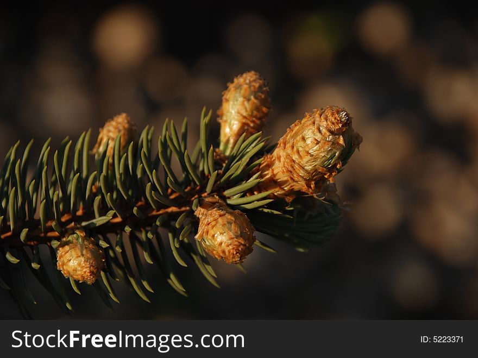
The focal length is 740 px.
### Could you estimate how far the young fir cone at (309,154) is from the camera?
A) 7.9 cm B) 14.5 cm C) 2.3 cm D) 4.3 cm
B

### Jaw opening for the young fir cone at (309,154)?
1.4 cm

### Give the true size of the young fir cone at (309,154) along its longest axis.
2.4 cm

